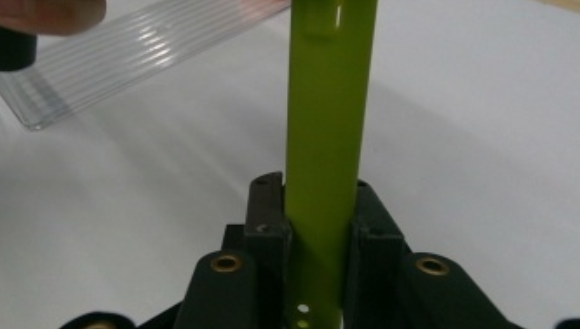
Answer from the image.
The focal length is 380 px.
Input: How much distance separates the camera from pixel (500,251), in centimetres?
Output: around 18 cm
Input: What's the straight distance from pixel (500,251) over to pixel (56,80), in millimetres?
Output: around 295 mm
